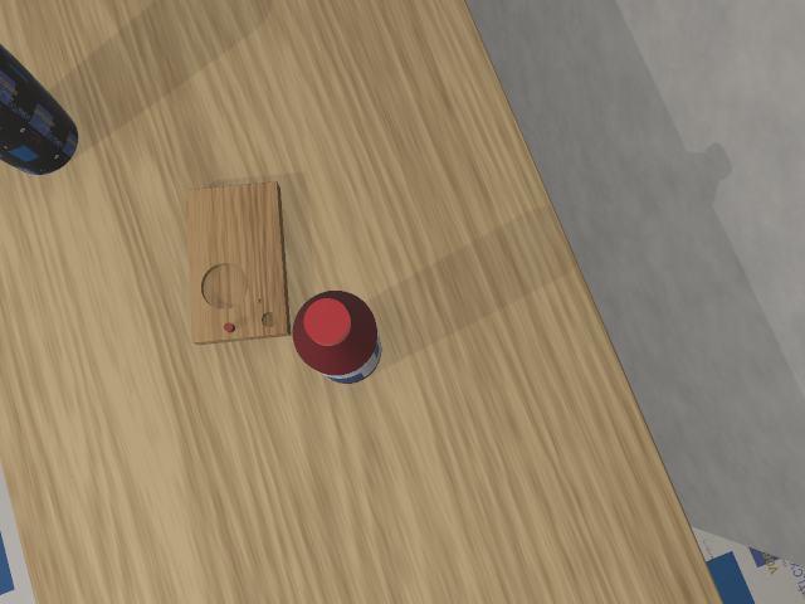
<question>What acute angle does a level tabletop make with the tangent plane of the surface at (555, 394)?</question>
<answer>0 degrees</answer>
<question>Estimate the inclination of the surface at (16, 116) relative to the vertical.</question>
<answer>1 degree</answer>
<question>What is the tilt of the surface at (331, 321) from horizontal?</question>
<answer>0 degrees</answer>
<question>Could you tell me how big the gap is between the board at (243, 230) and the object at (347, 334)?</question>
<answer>22 mm</answer>
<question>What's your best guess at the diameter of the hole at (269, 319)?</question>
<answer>14 mm</answer>
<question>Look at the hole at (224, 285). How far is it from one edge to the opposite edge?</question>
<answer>42 mm</answer>
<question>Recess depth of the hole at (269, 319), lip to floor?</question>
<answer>7 mm</answer>
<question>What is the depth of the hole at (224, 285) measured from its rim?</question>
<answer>7 mm</answer>
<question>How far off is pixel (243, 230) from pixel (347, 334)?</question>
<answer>212 mm</answer>
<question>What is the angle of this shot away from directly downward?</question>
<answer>10 degrees</answer>
